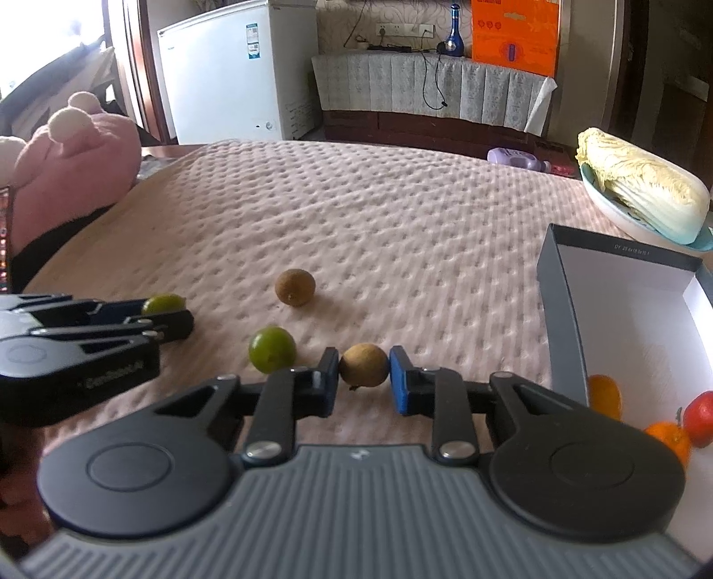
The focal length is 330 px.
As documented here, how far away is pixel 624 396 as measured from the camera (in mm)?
143

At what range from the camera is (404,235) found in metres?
0.272

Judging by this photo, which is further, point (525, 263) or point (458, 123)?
point (458, 123)

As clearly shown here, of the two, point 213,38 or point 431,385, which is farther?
point 213,38

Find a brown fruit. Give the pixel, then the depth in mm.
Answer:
(363,365), 128 mm

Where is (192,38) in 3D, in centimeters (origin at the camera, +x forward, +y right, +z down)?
(128.4, -92.8, -128.9)

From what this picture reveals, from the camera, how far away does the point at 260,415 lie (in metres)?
0.068

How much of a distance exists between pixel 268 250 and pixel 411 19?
194.0 centimetres

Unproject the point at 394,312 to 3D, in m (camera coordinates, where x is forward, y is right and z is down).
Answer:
(0.210, 0.020, 0.025)

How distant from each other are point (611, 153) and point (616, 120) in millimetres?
1833

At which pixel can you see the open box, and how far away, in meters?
[566, 320], 0.155 meters

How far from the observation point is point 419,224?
28.3 cm

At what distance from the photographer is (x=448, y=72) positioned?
4.272 feet

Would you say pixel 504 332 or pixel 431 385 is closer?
pixel 431 385

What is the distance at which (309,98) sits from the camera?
1730 mm

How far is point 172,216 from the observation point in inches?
12.18

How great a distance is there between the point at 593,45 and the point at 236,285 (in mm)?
2086

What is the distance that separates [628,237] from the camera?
0.266m

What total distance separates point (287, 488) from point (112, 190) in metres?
0.418
